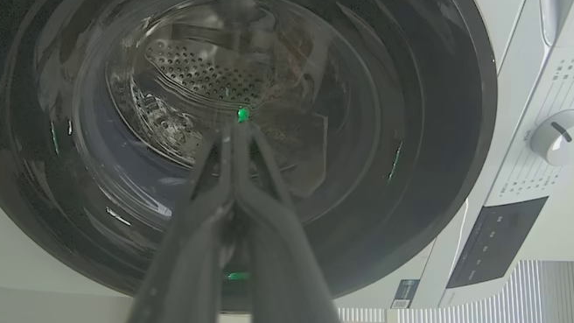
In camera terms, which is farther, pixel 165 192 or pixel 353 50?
pixel 165 192

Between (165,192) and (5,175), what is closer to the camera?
(5,175)

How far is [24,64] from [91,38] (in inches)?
2.47

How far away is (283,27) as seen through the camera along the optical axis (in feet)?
1.273

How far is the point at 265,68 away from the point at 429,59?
15.6 cm

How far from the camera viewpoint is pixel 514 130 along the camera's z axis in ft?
1.489

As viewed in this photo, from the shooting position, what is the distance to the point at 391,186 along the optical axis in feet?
1.462

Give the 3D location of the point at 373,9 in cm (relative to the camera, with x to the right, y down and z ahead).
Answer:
(6.8, -11.9, 33.3)

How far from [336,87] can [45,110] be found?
282 millimetres

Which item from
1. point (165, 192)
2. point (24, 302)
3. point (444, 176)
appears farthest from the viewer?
point (24, 302)

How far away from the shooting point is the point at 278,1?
13.62 inches

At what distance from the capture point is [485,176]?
0.496 metres

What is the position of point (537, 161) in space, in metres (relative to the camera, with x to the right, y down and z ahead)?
(0.272, -0.001, 0.494)

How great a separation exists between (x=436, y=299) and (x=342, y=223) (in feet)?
0.858

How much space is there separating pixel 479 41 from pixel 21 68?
0.386 meters

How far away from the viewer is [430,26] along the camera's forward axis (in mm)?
338

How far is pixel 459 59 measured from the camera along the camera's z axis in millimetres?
355

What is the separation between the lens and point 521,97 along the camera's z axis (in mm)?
425

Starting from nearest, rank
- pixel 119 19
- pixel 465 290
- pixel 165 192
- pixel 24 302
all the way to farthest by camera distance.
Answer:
pixel 119 19
pixel 165 192
pixel 465 290
pixel 24 302

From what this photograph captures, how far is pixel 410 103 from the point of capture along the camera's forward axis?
39.1 cm

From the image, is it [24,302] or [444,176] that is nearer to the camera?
[444,176]

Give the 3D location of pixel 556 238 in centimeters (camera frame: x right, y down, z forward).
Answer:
(36.6, 10.3, 63.1)

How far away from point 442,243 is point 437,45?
304 mm
